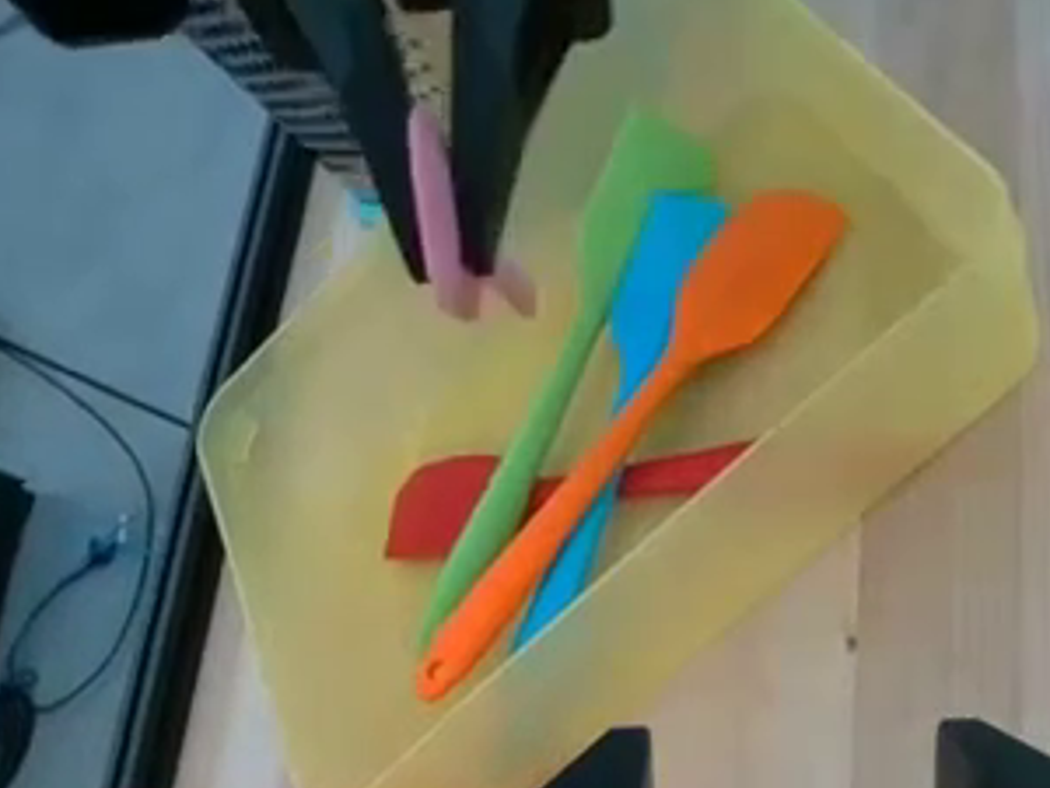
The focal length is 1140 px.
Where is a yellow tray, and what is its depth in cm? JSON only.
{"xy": [383, 390], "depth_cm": 42.2}
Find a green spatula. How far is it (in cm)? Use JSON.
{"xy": [656, 162], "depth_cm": 38.8}
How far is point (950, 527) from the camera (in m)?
0.319
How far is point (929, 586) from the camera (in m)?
0.316
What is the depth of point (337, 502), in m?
0.411
